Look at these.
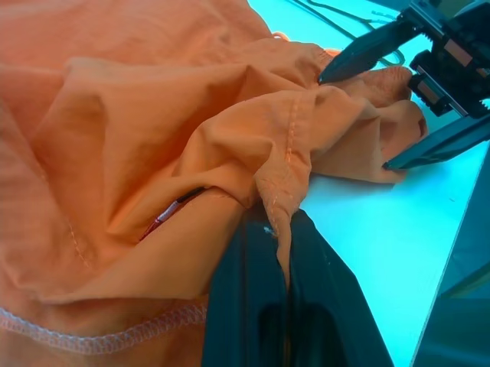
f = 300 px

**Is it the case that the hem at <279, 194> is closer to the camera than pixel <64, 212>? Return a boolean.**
True

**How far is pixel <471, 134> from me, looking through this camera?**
6.4 inches

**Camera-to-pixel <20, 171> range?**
3.8 inches

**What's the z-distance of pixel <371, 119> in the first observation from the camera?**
6.1 inches

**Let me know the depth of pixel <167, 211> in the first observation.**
3.9 inches

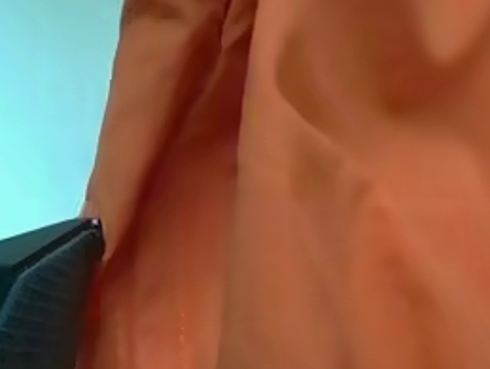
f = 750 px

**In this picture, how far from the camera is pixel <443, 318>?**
3.7 inches

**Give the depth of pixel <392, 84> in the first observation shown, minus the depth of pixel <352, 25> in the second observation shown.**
4.2 inches

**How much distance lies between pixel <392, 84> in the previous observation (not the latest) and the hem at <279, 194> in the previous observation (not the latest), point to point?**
7.4 inches

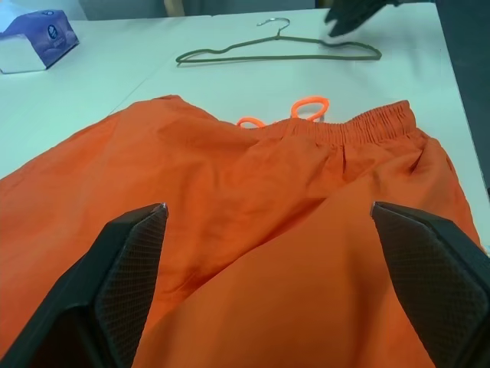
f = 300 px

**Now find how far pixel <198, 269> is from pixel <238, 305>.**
1.5 inches

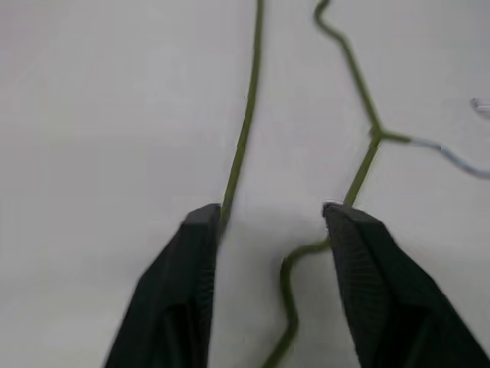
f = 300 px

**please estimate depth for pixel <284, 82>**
6.8 inches

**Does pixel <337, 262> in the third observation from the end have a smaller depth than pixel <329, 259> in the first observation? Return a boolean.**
False

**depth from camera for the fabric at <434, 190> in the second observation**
4.5 inches

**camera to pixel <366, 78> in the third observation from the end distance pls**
4.5 inches

